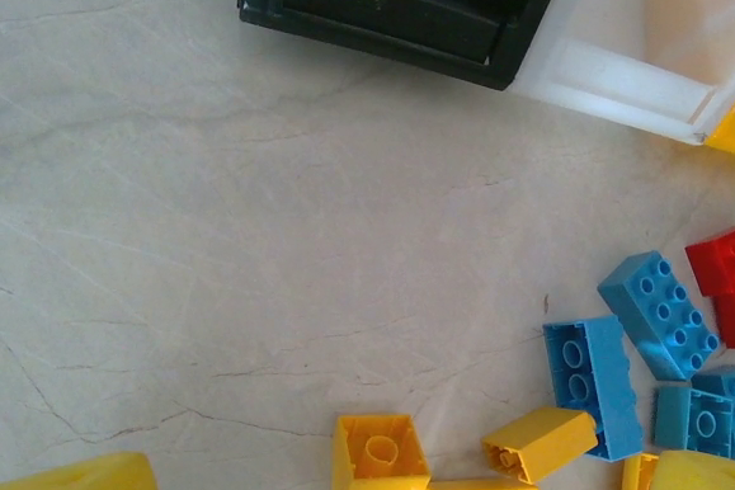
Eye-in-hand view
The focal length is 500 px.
> Taking min over x of the image's centre point and the blue brick at (667, 329), which would be picked, the object or the centre?
the centre
> If you packed items into a bag while scanning the picture left to right, would the blue brick at (667, 329) go in after the yellow-orange lego at (382, 477)?
yes
